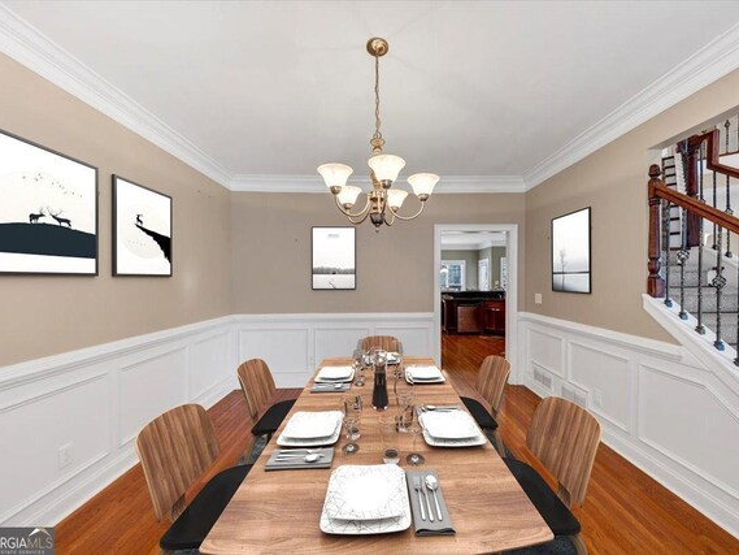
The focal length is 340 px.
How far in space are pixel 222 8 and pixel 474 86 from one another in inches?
60.6

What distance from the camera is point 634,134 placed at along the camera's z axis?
8.21 ft

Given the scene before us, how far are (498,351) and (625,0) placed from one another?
5.73 m

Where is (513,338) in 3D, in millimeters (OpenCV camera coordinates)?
(1928, 813, 4409)

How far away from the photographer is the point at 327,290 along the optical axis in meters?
4.47

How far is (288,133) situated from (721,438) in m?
3.76

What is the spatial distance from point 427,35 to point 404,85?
467 millimetres

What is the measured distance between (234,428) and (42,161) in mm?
2527

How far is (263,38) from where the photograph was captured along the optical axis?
1.88 meters

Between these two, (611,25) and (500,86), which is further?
(500,86)

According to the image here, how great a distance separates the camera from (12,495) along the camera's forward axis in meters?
1.85

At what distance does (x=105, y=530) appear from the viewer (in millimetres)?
2023

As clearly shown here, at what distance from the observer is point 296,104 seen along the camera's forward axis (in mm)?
2562

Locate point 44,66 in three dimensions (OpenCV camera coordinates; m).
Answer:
(-1.84, -1.20, 2.03)

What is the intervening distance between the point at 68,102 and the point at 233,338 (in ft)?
9.55

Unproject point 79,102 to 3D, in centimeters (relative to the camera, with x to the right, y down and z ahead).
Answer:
(-185, -112, 228)

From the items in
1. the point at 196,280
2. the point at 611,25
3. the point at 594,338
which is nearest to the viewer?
the point at 611,25

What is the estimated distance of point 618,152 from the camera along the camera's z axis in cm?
267

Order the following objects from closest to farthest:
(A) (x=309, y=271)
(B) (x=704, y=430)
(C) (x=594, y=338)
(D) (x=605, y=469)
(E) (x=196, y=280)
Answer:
(B) (x=704, y=430)
(D) (x=605, y=469)
(C) (x=594, y=338)
(E) (x=196, y=280)
(A) (x=309, y=271)

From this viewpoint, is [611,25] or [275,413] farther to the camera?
[275,413]

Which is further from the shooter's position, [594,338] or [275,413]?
[594,338]

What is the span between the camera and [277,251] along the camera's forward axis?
447 cm

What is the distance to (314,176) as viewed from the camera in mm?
4262
